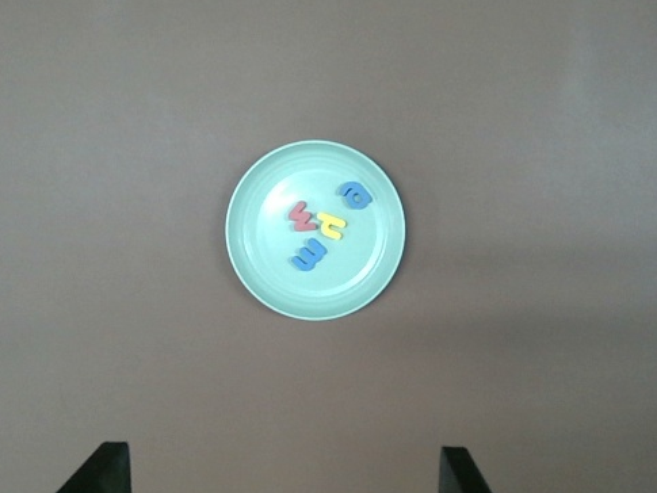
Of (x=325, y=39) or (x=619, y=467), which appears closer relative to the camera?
(x=325, y=39)

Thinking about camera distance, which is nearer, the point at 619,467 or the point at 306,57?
the point at 306,57

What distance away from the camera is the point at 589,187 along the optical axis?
60.7 centimetres

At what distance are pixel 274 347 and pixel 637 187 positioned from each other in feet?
1.505

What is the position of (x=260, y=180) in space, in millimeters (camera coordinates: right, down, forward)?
(-76, -73, 594)

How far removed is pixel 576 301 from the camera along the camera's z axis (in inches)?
24.32

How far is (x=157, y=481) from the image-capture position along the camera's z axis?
2.084 ft

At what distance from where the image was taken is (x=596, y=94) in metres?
0.599

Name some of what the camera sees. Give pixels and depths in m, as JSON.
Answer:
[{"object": "green plate", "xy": [350, 289], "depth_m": 0.604}]

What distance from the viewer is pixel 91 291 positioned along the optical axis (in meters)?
0.616

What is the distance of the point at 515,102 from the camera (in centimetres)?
59.9

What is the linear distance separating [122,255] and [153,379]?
155 millimetres

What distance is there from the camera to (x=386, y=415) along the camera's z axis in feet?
2.061

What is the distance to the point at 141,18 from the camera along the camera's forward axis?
59.2cm

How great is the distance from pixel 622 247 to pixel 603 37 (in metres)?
0.236

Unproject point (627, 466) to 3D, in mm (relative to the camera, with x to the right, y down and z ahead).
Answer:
(369, 272, 635)

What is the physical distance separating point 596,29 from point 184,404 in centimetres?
64.0
